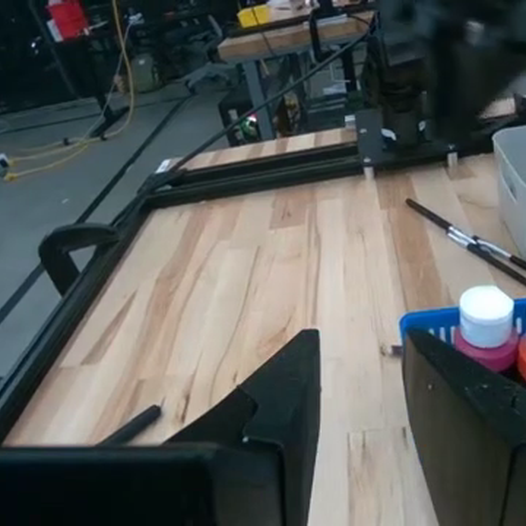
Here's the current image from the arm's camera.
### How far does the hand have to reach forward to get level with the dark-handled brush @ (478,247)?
12.9 inches

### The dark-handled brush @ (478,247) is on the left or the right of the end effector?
right

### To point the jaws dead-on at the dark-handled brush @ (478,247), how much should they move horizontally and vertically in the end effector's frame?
right: 5.3 inches; down: 3.1 inches

